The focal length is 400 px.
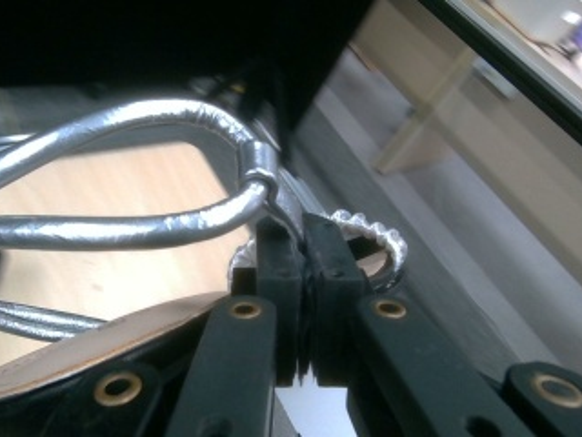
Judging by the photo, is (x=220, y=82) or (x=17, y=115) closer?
(x=17, y=115)

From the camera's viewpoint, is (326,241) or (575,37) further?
(575,37)

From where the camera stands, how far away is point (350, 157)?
5.711 feet

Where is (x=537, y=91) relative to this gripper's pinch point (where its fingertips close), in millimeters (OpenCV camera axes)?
(600, -316, 905)

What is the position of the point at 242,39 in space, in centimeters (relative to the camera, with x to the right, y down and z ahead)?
(-17.5, -64.5, 140.8)

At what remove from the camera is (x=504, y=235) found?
1824 mm

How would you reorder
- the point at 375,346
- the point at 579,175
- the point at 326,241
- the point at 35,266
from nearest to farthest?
1. the point at 375,346
2. the point at 326,241
3. the point at 35,266
4. the point at 579,175

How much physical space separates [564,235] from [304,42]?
39.28 inches

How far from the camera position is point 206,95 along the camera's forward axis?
1471 millimetres

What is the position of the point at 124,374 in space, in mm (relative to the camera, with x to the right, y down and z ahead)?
(-25, 23, 56)

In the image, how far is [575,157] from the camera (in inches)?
46.99

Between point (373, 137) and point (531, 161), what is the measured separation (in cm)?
73.7

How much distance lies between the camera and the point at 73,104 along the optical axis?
1.317 m

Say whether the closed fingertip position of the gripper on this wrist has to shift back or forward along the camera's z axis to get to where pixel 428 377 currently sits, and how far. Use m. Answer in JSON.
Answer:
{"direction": "back", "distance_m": 0.056}

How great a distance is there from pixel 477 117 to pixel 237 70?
85.1 cm

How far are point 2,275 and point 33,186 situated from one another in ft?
0.386

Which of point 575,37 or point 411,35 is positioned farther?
point 411,35

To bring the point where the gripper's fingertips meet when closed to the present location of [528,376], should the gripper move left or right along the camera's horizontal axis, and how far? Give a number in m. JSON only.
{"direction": "right", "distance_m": 0.036}

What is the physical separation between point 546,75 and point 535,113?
0.253 metres

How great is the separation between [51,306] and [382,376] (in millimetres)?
406

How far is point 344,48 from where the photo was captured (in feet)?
3.975

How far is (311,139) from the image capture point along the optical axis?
5.619 ft

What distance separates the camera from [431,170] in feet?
6.265

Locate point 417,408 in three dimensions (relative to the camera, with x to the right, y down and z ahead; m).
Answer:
(0.016, 0.024, 0.052)

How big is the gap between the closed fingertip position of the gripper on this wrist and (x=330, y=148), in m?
1.651

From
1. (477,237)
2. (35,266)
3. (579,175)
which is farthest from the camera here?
(477,237)

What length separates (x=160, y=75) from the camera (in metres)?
1.405
